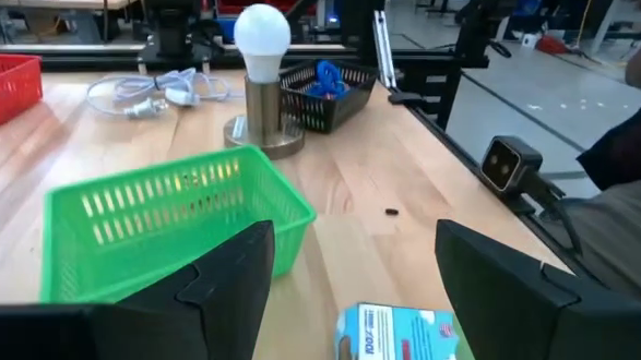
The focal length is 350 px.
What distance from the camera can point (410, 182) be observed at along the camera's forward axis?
0.38 metres

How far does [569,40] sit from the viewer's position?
430.1cm

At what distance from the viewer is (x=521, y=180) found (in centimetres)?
33.5

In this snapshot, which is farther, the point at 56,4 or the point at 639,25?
the point at 639,25

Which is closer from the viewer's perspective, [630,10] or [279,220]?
[279,220]

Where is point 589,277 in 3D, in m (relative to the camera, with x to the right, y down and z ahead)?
(0.213, 0.077, 0.275)

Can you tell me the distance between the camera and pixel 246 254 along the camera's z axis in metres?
0.08

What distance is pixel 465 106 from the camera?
278.0 centimetres

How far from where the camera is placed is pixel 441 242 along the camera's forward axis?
0.330ft

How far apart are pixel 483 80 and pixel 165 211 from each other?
362.0cm

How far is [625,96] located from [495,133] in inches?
71.10

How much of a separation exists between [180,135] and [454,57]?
586 millimetres

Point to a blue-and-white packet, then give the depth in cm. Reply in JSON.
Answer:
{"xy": [396, 335], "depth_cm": 19.9}

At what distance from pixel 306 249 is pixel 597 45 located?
535.1 centimetres

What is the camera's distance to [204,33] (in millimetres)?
661

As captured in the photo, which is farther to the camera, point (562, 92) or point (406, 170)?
point (562, 92)

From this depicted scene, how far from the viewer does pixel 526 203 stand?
34.2 cm

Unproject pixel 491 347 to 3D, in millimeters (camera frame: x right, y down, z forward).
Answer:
(38, 37, 78)
